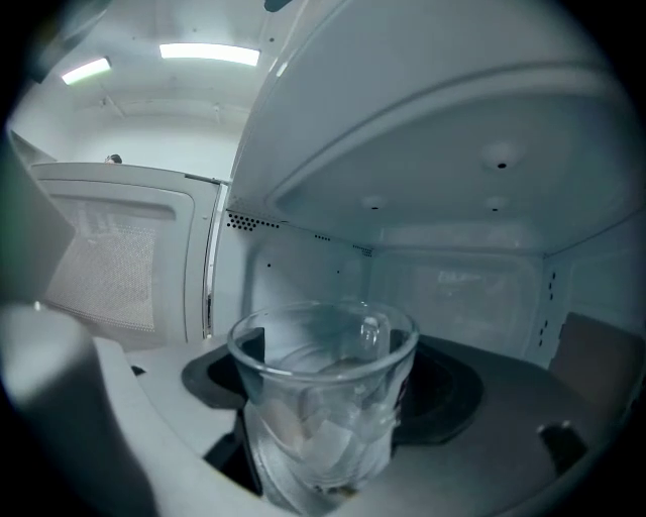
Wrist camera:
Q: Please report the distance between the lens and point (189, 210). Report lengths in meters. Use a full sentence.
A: Measured from the camera, point (189, 210) is 0.124 meters away.
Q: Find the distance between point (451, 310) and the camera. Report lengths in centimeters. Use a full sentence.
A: Looking through the camera, point (451, 310) is about 18.2 centimeters away.
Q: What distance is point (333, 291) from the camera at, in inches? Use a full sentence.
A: In this image, the depth of point (333, 291) is roughly 10.7 inches.
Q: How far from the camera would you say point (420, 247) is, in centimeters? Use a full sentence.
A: Point (420, 247) lies at roughly 21.0 centimeters from the camera.
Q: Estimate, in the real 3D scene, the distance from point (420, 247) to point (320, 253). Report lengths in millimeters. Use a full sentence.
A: Point (420, 247) and point (320, 253) are 155 millimeters apart.
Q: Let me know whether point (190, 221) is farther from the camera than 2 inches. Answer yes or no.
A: yes
